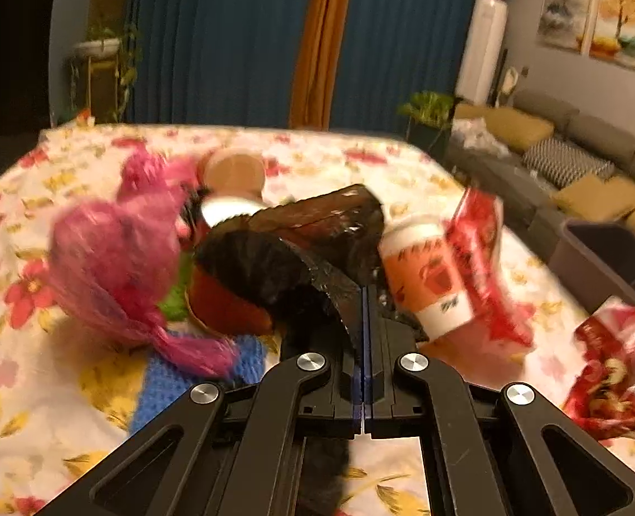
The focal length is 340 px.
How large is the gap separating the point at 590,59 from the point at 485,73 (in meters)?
1.11

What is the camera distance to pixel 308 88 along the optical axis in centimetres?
279.7

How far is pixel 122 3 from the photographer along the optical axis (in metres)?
1.95

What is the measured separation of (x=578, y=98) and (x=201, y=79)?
10.506 ft

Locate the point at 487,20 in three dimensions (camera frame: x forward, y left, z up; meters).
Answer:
(2.289, -1.543, 2.195)

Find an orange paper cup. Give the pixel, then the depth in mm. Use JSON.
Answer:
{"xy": [425, 280], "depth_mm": 212}

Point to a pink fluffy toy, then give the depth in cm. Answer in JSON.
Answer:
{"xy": [116, 259], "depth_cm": 16.7}

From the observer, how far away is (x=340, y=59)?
2.67m

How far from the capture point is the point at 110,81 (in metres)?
1.54

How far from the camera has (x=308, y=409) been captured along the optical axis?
2.92 inches

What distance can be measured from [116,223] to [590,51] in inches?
119.41

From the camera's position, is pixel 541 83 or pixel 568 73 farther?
pixel 541 83

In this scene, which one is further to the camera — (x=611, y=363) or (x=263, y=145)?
(x=263, y=145)

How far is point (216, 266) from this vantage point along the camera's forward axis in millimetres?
123

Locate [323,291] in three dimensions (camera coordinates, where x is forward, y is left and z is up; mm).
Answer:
(106, -2, -10)

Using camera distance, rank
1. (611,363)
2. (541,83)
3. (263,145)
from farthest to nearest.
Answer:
(541,83), (263,145), (611,363)

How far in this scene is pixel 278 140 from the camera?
58.8 centimetres

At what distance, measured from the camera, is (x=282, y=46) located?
253.1 centimetres

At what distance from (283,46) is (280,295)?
9.990 feet
